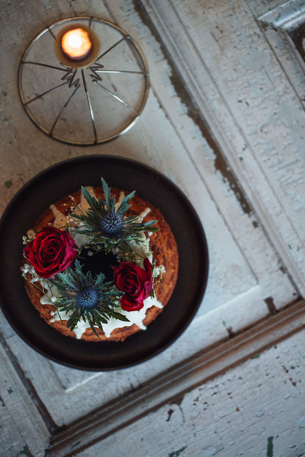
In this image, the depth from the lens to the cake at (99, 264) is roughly 37.2 centimeters.
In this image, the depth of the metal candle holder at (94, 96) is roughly 50.8 centimeters.
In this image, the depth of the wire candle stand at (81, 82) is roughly 50.2 centimeters.
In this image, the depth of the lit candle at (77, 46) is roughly 36.1 centimeters.
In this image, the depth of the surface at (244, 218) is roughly 52.5 centimeters.
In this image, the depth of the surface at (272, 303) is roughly 52.6 centimeters.
